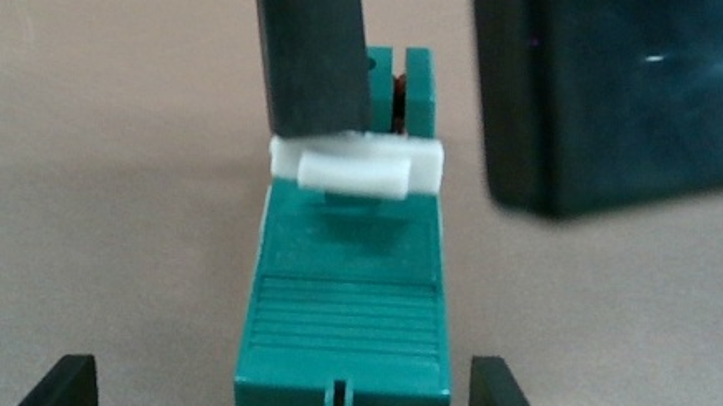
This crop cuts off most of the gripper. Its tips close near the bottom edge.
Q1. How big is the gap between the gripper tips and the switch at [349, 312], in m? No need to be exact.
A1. 0.04

